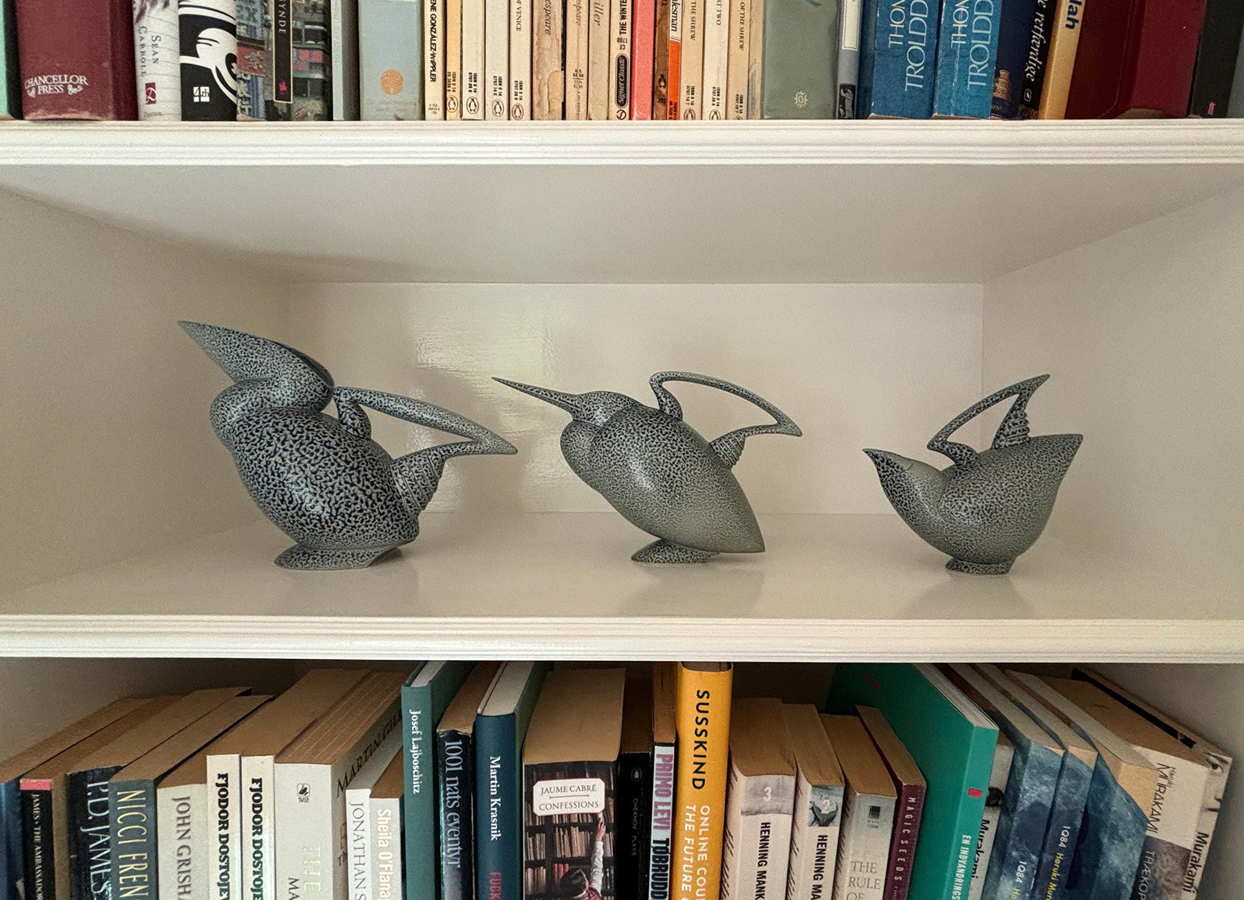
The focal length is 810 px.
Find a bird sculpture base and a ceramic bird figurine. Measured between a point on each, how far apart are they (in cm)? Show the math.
Bird sculpture base: pixel (330, 558), depth ≈ 52.3 cm
Ceramic bird figurine: pixel (325, 452), depth ≈ 49.8 cm
Gap across the image ≈ 6.8 cm
Depth gap = 52.3 − 49.8 = 2.5 cm
Total distance = √(gap across the image² + depth gap²) = √(6.8² + 2.5²) = 7.2 cm
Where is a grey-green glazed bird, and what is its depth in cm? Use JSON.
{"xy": [665, 467], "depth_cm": 50.3}
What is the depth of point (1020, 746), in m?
0.480
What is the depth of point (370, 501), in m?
0.505
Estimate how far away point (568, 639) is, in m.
0.423
